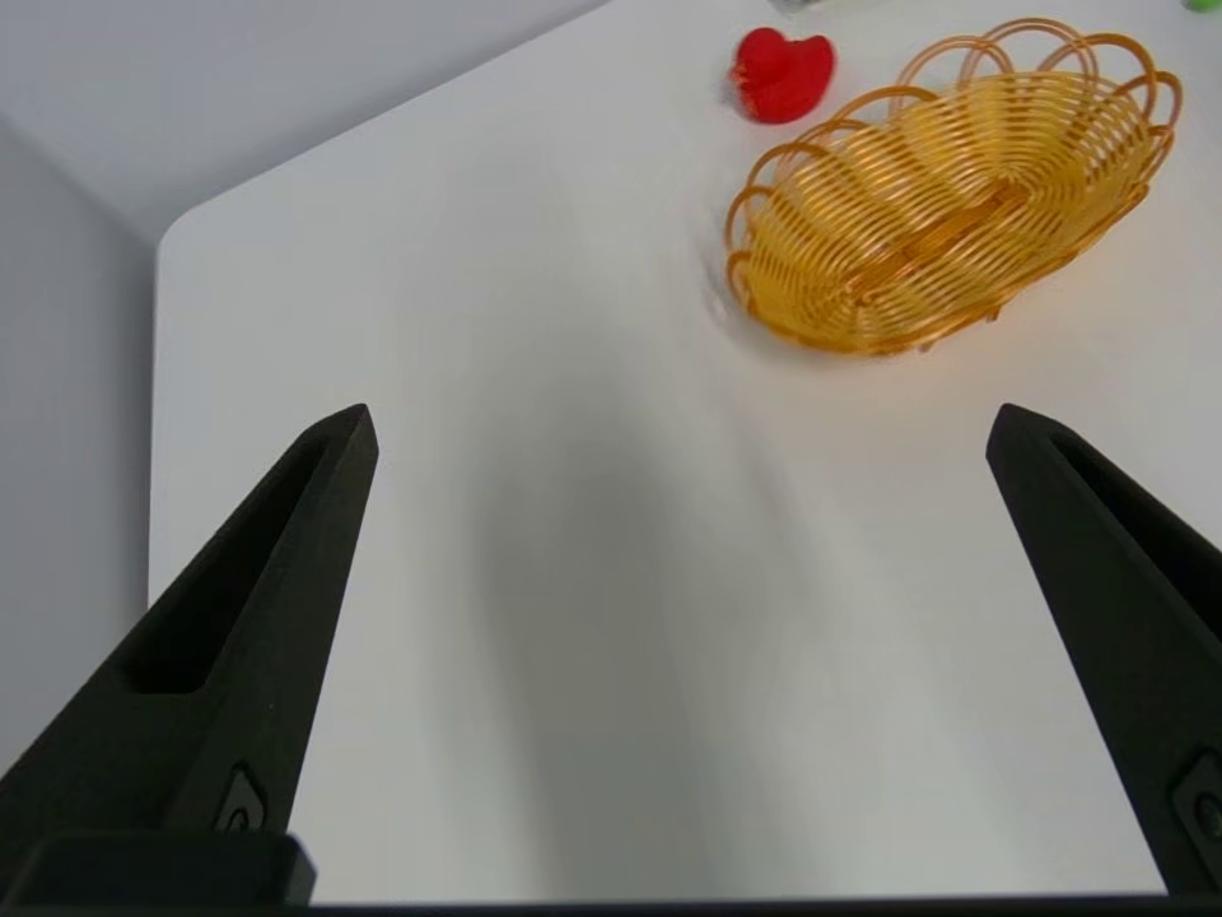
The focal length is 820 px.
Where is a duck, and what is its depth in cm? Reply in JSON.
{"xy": [780, 74], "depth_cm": 39.9}
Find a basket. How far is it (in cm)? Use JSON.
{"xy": [948, 191], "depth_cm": 35.2}
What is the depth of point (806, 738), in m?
0.293
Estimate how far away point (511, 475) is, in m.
0.378
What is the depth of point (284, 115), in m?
0.517
